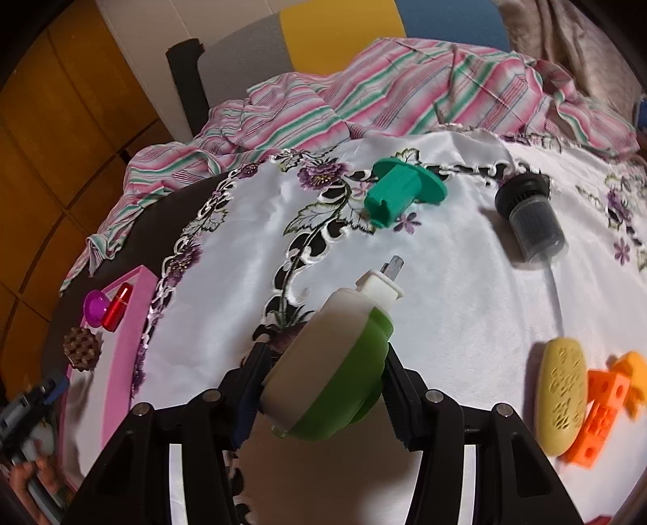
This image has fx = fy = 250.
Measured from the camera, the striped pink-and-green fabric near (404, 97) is 38.0 cm away.
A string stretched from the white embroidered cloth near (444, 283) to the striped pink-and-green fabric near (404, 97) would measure 44.0 cm.
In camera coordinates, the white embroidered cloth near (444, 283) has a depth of 16.3 cm.
